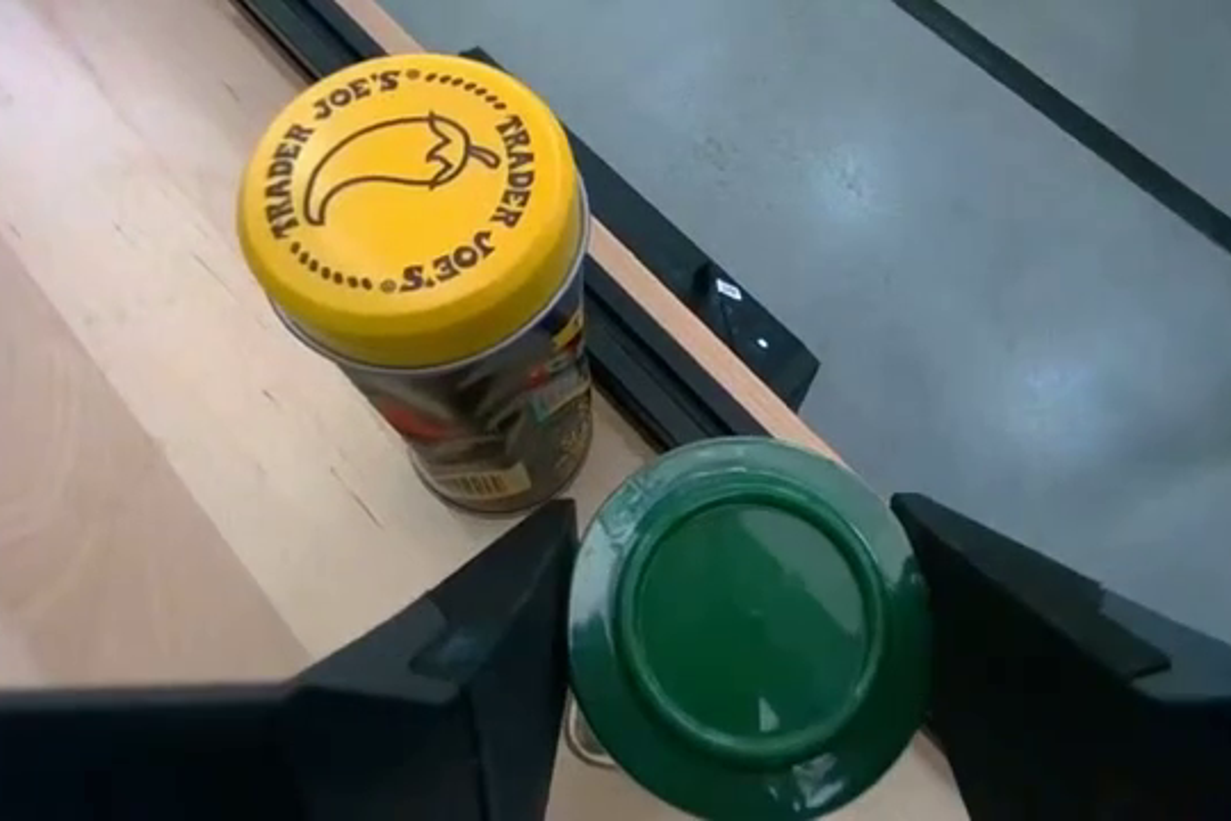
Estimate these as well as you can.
Prompt: Please compute the straight-line distance between the green-capped jar at (746, 619) and the yellow cap at (413, 192). Report lengths in m. A rough figure will do.
Response: 0.07 metres

Prompt: How wide is the yellow cap at (413, 192), for grasping purposes (m)? A rough figure will do.
Response: 0.05 metres

Prompt: Please tell me the depth of the green-capped jar at (746, 619) as seen from the camera. Report lengths in m. A rough figure will do.
Response: 0.09 metres

